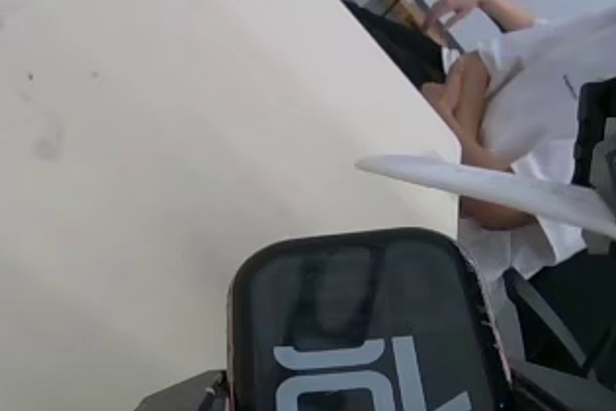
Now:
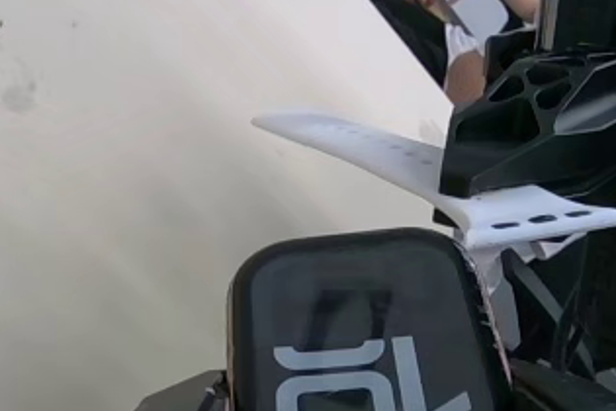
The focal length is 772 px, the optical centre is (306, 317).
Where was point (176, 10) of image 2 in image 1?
[188, 56]
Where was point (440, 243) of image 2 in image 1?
on the gripper
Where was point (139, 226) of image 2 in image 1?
[160, 263]
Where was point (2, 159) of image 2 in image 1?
[35, 205]
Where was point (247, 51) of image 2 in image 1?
[255, 91]
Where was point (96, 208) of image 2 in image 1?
[121, 248]
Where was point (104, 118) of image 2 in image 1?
[125, 162]
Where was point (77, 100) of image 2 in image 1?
[100, 147]
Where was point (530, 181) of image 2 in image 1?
moved
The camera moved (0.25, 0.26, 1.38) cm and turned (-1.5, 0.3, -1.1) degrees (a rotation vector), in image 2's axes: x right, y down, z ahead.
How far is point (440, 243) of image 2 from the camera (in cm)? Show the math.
In image 1: it moves with the camera, so can't triangulate
Depth ≈ 10.8 cm
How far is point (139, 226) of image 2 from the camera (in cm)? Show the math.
In image 1: (160, 263)
Lens distortion: small
Corrected for the turn = (160, 263) rotated by (1.5, -0.3, 1.1) degrees = (157, 240)
Parallax in x = 157 − 139 = 18 px
Pixels from centre = 157 − 306 = -149 px
Depth = (focal length × move right − pixels from centre × move ahead) / parallax = (772 × 0.25 − (-149) × 1.38) / 18 = (193 − (-205.62)) / 18 = 398.62 / 18 = 22.1 cm
